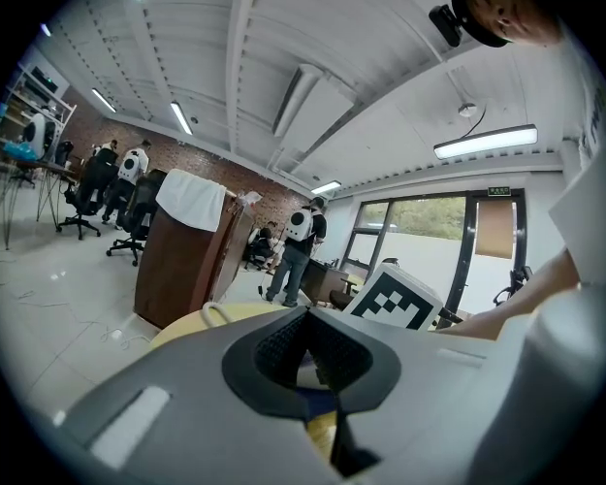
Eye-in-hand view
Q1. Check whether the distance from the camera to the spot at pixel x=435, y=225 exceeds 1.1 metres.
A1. yes

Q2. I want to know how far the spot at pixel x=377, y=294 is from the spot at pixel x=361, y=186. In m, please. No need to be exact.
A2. 3.8 metres

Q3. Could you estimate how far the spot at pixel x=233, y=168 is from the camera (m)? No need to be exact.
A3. 3.6 metres

